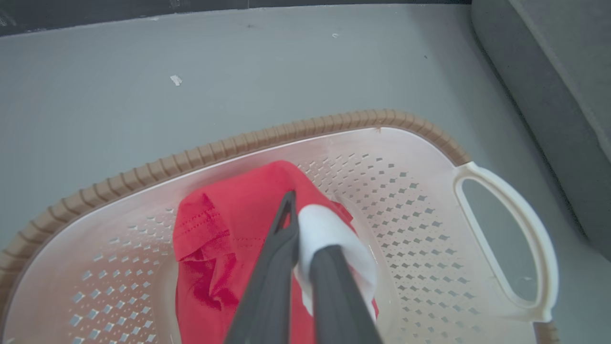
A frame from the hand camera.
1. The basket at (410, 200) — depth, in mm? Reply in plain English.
In this image, the depth of the basket at (410, 200) is roughly 192 mm.
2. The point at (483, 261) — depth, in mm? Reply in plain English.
In this image, the depth of the point at (483, 261) is roughly 155 mm.
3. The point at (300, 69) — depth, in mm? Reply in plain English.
In this image, the depth of the point at (300, 69) is roughly 357 mm.
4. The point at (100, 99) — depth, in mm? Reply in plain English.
In this image, the depth of the point at (100, 99) is roughly 284 mm.
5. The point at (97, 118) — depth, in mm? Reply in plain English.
In this image, the depth of the point at (97, 118) is roughly 277 mm.
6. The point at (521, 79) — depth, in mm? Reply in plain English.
In this image, the depth of the point at (521, 79) is roughly 319 mm.
